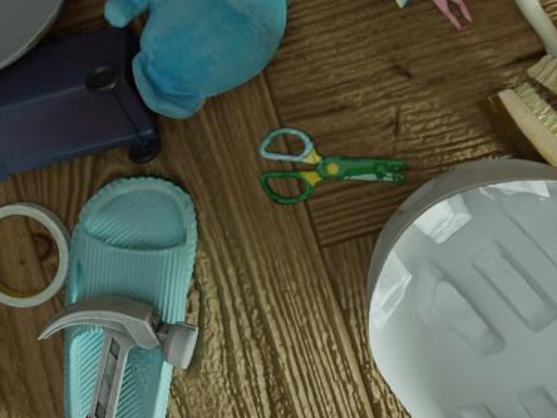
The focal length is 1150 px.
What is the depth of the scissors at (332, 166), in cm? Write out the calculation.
Opposite edges: (261, 140), (401, 182)
True size parallel to the image plane ≈ 12.4 cm
Size in the image = √((401 − 261)² + (182 − 140)²) = 146 px
Depth = focal length × true size / size in the image = 1150 × 12.4 / 146 = 97.7 cm
